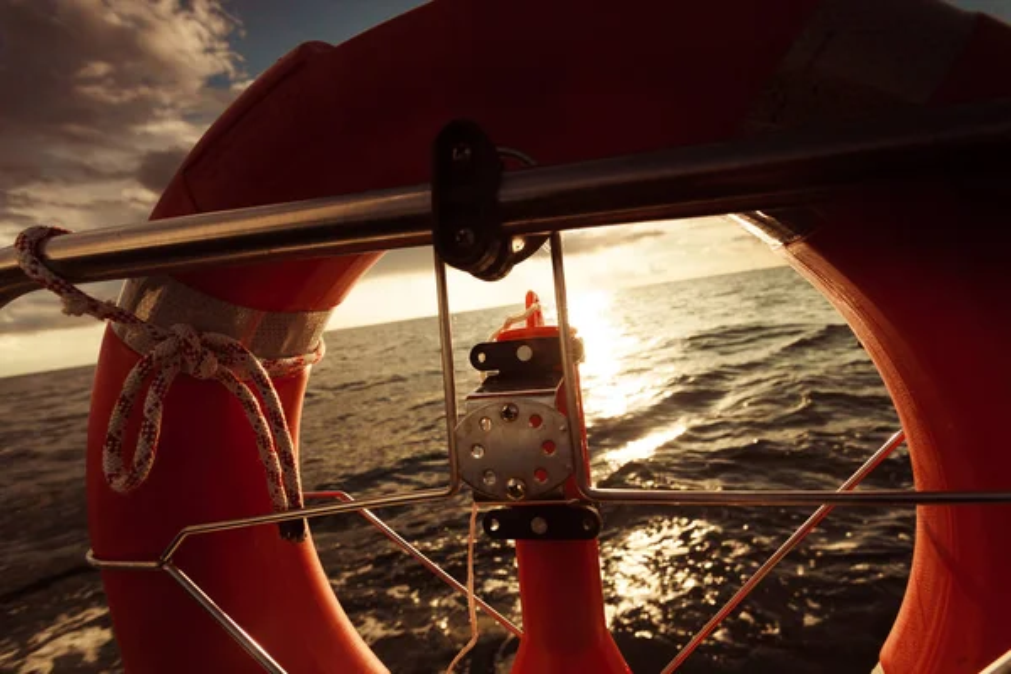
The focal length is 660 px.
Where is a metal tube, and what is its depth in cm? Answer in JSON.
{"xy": [300, 513], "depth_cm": 36.9}
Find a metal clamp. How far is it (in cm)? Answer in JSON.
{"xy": [514, 449], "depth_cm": 34.4}
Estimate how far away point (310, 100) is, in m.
0.450
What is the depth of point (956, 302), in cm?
37.2
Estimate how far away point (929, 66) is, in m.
0.357
